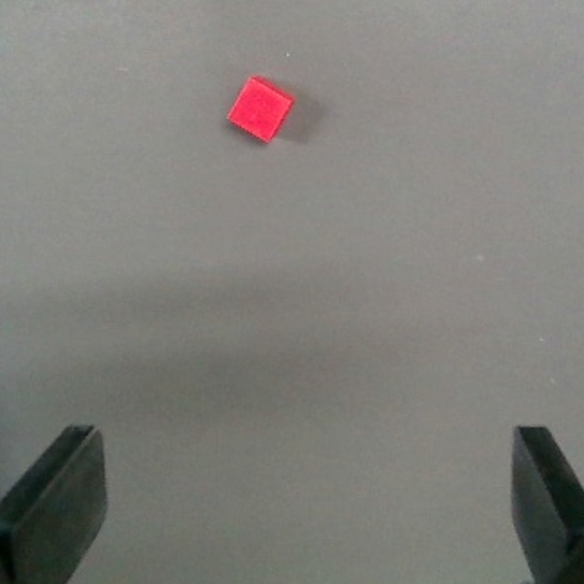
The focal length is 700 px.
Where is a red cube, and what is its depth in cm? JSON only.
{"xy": [260, 109], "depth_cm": 51.2}
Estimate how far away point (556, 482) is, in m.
0.123
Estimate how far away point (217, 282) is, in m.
0.572
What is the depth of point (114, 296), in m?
0.577
